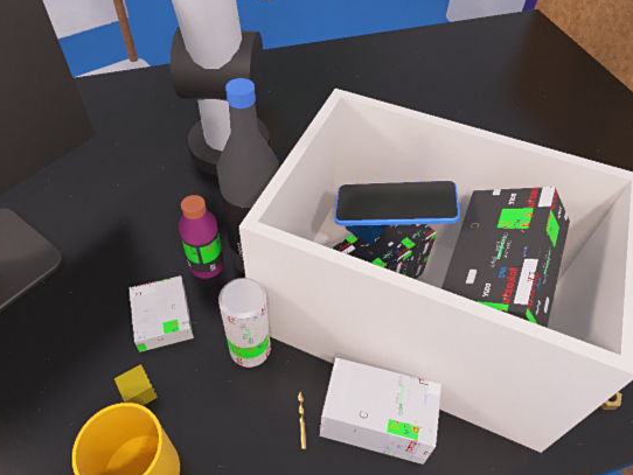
> As seen in the photo, which lies farther from the camera: the surface at (604, 332) or the phone near (397, 203)?
the phone near (397, 203)
> distance camera the bottle near (243, 163)
[millimetres]
590 millimetres
> For the box near (381, 411) and the surface at (102, 7), whose distance to the camera is larger?
the surface at (102, 7)
> The mug near (123, 458): more than 300 millimetres from the lens or not? (yes/no)
yes
> Straight-line distance, the phone near (397, 203) to the bottle near (243, 163)? [millimetres]
191 millimetres
> Let me know whether the surface at (348, 302) is farther from the camera than 800 millimetres. (yes/no)
no
> please estimate depth for the surface at (270, 30)
[millimetres]
2637 millimetres
> What's the depth to the surface at (612, 21)? [millimetres]
1063 millimetres
